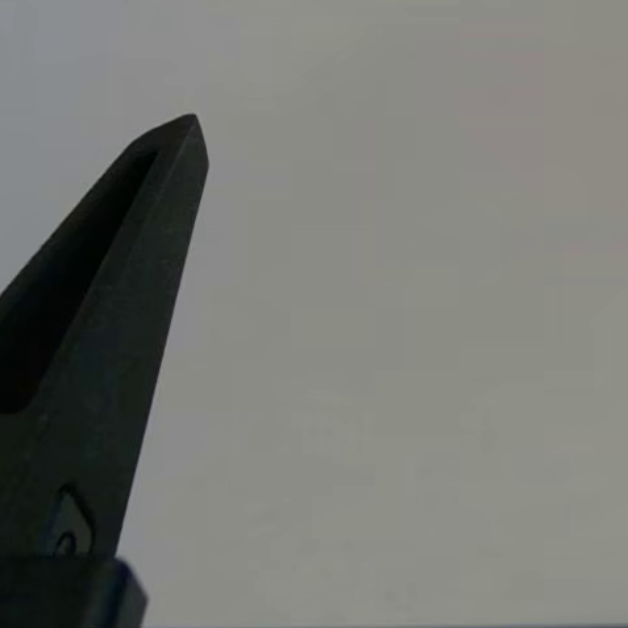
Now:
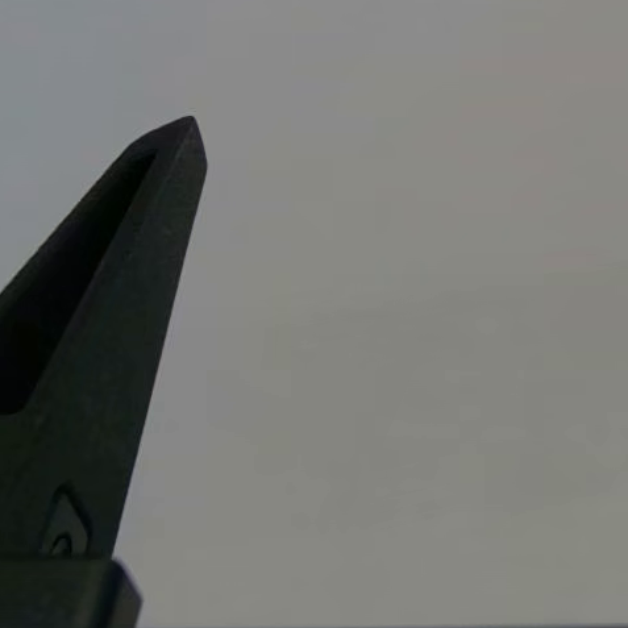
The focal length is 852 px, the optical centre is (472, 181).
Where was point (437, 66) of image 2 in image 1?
[285, 233]
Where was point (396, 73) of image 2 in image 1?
[246, 249]
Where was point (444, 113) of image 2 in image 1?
[307, 301]
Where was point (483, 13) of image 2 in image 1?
[314, 148]
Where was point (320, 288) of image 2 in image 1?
[245, 554]
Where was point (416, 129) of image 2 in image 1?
[285, 328]
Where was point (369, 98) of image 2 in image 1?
[227, 289]
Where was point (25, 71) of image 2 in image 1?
out of view
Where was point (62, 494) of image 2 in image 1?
on the gripper
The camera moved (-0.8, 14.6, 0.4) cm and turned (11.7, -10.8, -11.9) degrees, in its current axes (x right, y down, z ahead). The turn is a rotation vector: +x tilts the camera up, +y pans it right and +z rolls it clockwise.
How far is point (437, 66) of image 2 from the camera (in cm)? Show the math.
In image 1: (285, 233)
Lens distortion: small
Without the rotation = (285, 233) rotated by (-11.7, 10.8, 11.9) degrees = (420, 384)
Parallax in y = 384 − 66 = 318 px
Pixels from centre = 384 − 181 = 203 px
Depth = (focal length × move down − pixels from centre × move ahead) ÷ parallax = (852 × 14.6 − 203 × 0.4) ÷ 318 = (12439.2 − 81.2) ÷ 318 = 12358 ÷ 318 = 38.9 cm
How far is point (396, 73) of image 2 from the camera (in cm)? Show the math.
In image 1: (246, 249)
Lens distortion: small
Without the rotation = (246, 249) rotated by (-11.7, 10.8, 11.9) degrees = (379, 391)
Parallax in y = 391 − 73 = 318 px
Pixels from centre = 391 − 181 = 210 px
Depth = (focal length × move down − pixels from centre × move ahead) ÷ parallax = (852 × 14.6 − 210 × 0.4) ÷ 318 = (12439.2 − 84) ÷ 318 = 12355.2 ÷ 318 = 38.9 cm
